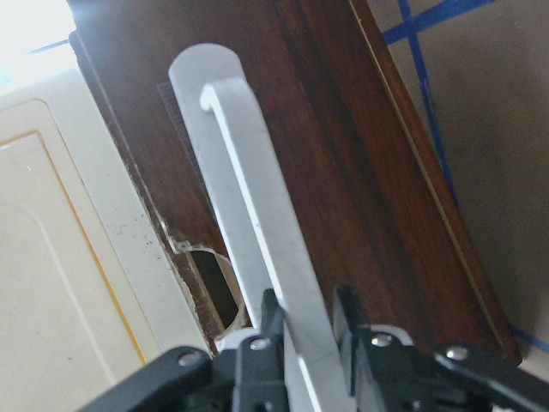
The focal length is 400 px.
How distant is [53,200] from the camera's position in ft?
0.833

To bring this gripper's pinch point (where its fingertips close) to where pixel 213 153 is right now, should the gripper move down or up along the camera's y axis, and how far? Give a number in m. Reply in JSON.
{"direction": "up", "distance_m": 0.059}

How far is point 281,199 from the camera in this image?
139mm

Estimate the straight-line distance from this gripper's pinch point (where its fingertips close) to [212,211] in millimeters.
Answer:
120

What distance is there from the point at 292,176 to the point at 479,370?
7.73 inches

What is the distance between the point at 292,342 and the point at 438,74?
20.7 centimetres

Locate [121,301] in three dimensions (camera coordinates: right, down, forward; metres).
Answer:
(-0.103, 0.062, 0.257)

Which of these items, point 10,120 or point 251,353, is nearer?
point 251,353

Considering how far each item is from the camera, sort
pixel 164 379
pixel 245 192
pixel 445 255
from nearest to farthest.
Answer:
1. pixel 164 379
2. pixel 245 192
3. pixel 445 255

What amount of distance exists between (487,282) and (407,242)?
72 mm

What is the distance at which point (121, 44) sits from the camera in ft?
0.837

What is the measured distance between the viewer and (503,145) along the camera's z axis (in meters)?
0.242

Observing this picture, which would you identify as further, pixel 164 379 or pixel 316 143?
pixel 316 143

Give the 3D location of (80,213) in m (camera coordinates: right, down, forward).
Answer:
(-0.128, 0.006, 0.256)

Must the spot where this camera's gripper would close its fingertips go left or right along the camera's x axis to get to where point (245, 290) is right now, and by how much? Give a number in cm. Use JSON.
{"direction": "left", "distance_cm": 2.6}

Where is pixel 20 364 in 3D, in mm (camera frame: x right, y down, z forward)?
(-161, 99, 246)

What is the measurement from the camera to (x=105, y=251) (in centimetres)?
25.7

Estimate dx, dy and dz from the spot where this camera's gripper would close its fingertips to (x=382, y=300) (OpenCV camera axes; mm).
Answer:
(60, 30, 127)

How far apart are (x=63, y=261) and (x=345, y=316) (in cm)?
20.1

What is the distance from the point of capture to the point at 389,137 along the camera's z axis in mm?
295

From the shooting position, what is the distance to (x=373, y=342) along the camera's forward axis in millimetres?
109

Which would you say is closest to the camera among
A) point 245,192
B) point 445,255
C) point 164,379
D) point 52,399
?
point 164,379

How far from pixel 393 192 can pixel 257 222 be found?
0.592ft

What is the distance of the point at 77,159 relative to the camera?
25.8 cm

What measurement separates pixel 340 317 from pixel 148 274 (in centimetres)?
16.3

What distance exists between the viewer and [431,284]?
295mm
